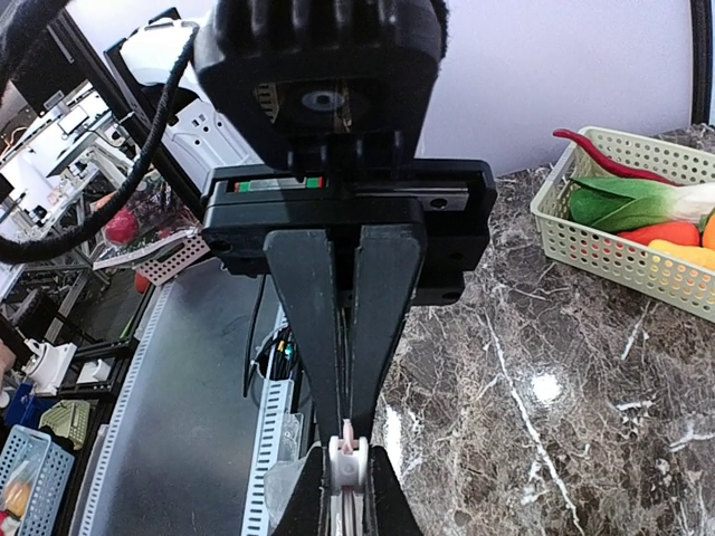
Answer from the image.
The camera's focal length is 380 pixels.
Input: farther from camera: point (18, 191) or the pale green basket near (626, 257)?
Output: point (18, 191)
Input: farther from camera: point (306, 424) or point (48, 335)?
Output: point (48, 335)
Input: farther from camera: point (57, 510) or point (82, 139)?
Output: point (82, 139)
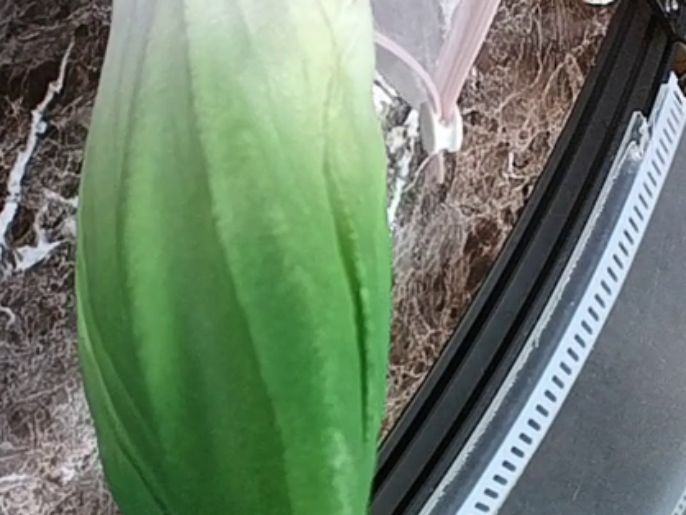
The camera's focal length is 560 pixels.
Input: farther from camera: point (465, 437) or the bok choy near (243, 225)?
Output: point (465, 437)
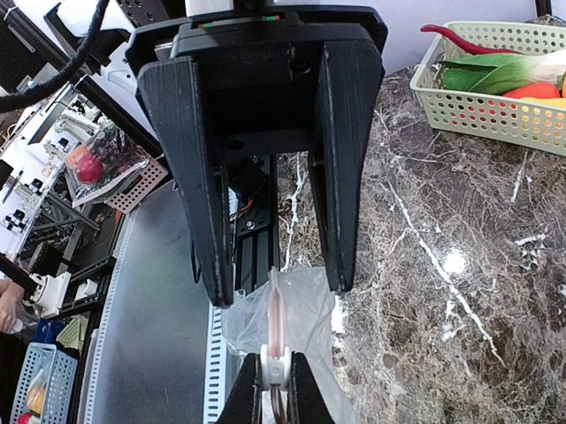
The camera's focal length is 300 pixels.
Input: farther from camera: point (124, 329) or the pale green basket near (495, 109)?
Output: point (124, 329)
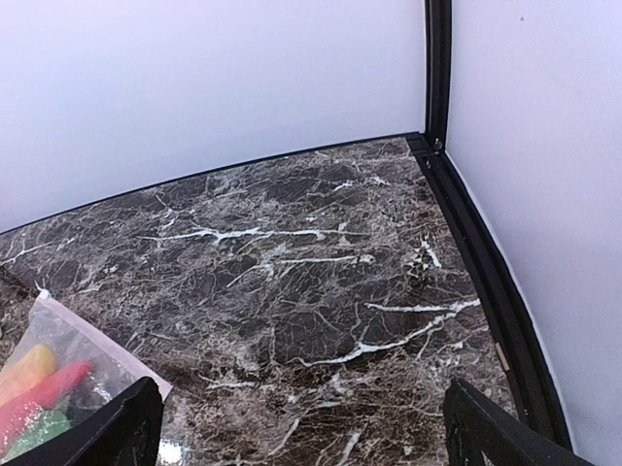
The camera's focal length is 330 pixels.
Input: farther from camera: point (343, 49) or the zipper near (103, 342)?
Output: point (343, 49)
